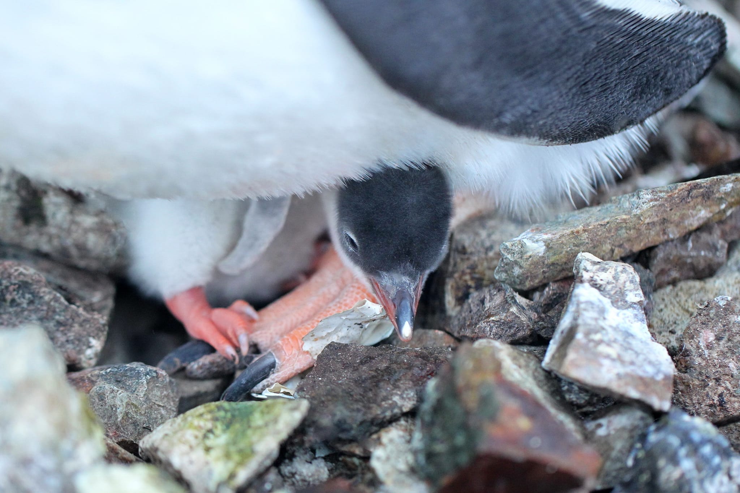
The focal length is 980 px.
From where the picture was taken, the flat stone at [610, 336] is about 40.7 cm away.
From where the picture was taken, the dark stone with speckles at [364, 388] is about 43.0 cm away.
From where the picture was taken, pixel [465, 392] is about 36.2 cm away.
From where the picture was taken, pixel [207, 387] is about 53.4 cm away.
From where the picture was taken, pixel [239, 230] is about 58.6 cm away.
